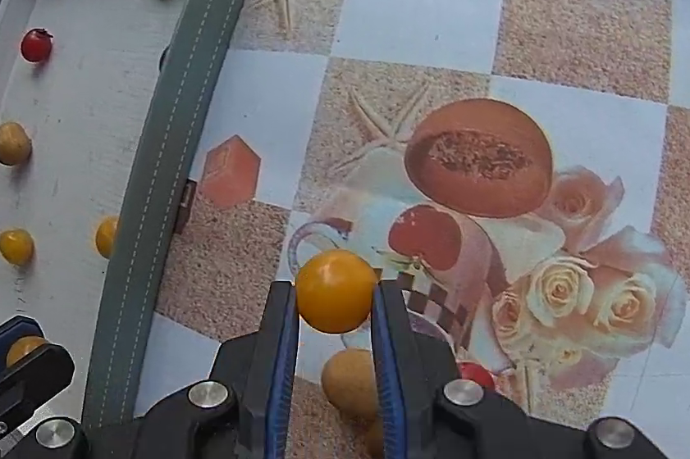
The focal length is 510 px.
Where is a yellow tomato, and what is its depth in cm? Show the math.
Position in the image: (336, 283)
Endpoints: (326, 332), (342, 249)
Apparent size = sqrt((342 - 326)^2 + (332 - 249)^2) = 85 px
Actual size: about 2.1 cm
Depth = focal length * actual size / apparent size = 510 * 2.1 / 85 = 12.6 cm
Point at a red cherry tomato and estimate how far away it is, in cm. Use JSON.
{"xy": [36, 46], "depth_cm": 27.5}
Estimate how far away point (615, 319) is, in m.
0.142
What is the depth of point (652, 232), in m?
0.142
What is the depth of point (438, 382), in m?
0.081
